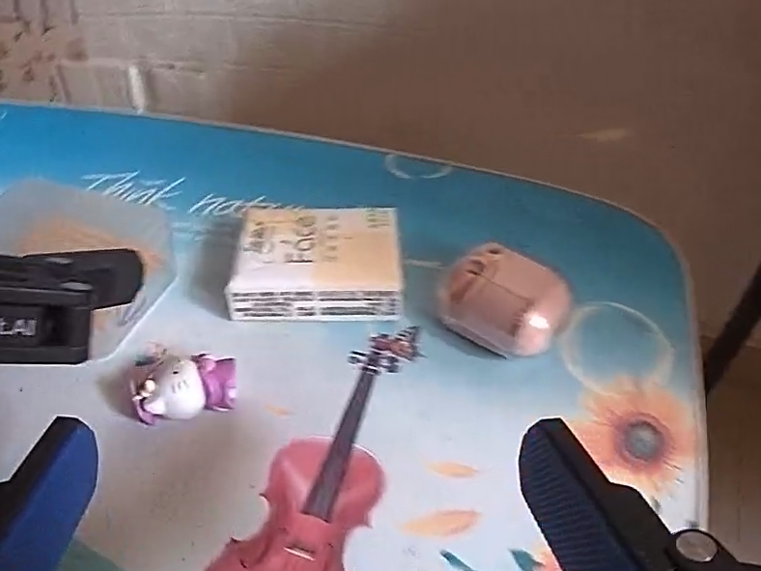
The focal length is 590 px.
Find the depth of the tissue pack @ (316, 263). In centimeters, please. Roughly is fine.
Roughly 22 cm

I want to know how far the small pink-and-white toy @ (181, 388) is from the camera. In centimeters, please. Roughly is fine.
Roughly 18 cm

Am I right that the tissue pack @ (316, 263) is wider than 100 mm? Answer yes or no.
No

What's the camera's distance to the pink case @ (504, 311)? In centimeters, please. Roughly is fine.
Roughly 19 cm

